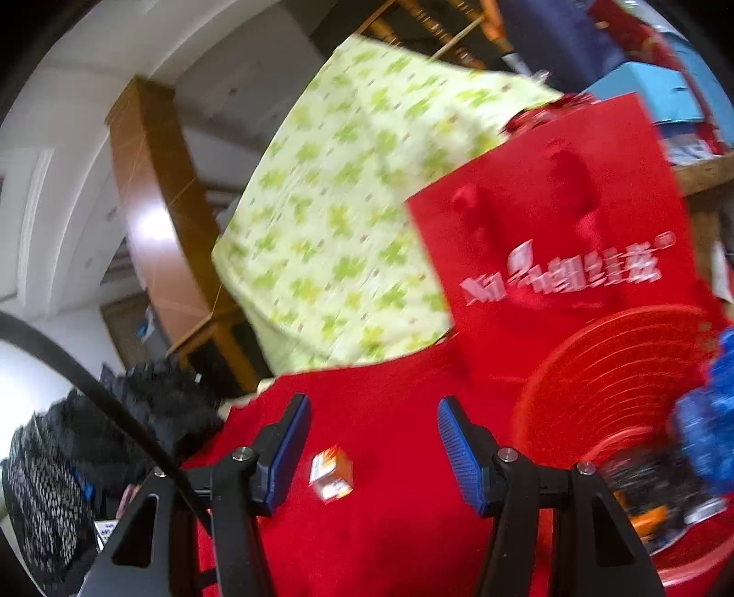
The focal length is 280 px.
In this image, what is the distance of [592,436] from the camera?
0.689 ft

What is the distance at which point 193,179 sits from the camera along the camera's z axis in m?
1.221

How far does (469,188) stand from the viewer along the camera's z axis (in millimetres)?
279

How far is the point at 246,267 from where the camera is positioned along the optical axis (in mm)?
1163

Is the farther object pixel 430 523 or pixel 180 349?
pixel 180 349

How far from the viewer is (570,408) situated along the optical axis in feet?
0.674

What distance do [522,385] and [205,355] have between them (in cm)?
125.5

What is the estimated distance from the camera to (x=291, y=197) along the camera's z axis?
108.0 cm

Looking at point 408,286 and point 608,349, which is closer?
point 608,349

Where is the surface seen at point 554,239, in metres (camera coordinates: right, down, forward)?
(0.191, -0.088, 0.242)

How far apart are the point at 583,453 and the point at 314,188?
3.852 ft

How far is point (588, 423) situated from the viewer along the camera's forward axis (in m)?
0.210

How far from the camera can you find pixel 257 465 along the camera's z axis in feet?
0.239

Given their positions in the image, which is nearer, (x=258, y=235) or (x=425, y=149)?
(x=425, y=149)

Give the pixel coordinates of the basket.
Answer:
(615,391)

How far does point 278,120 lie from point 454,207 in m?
3.576

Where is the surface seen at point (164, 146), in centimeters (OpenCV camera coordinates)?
(-116.0, -99.1, 102.4)

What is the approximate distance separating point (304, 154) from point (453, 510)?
1260 mm

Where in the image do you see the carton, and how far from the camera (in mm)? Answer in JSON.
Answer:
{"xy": [331, 473], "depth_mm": 356}
